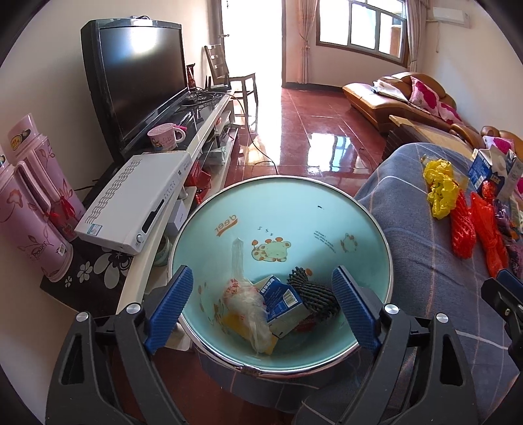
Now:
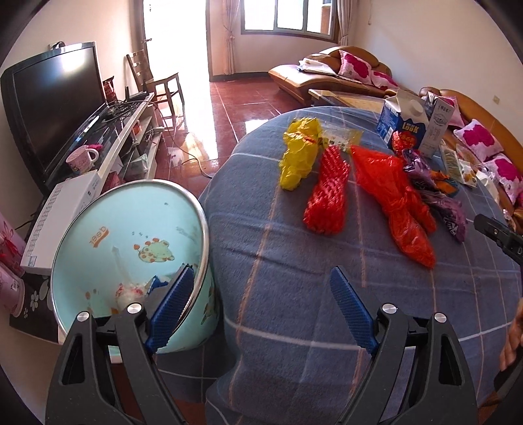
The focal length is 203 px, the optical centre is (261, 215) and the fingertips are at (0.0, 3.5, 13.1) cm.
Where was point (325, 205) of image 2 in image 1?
[469, 236]
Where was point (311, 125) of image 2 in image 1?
[450, 168]
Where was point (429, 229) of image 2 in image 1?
[504, 266]
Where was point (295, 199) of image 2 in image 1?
[441, 227]
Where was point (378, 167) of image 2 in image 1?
[484, 212]
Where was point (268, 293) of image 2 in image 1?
[442, 297]
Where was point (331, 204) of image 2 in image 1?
[473, 237]
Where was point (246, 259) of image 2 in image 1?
[427, 270]
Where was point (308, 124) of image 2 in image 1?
[448, 167]
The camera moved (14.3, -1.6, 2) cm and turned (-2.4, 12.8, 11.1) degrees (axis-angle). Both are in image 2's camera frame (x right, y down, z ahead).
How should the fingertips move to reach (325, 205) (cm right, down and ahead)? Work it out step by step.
Match in image 1: (469, 236)
Lens distortion: too large to triangulate
Estimated depth ≈ 15.7 cm
Right of the camera ≈ 5.2 cm
Down from the camera ≈ -0.8 cm
Offset = (right, down, depth) - fingertips = (5.2, -0.8, 15.7) - (0.0, 3.5, 13.1) = (5.2, -4.3, 2.6) cm
Between the fingers? no
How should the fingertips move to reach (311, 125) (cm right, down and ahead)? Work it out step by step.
Match in image 1: (450, 168)
Lens distortion: too large to triangulate
Estimated depth ≈ 21.4 cm
Right of the camera ≈ 5.8 cm
Down from the camera ≈ -10.5 cm
Offset = (right, down, depth) - fingertips = (5.8, -10.5, 21.4) - (0.0, 3.5, 13.1) = (5.8, -14.0, 8.3) cm
Between the fingers? no
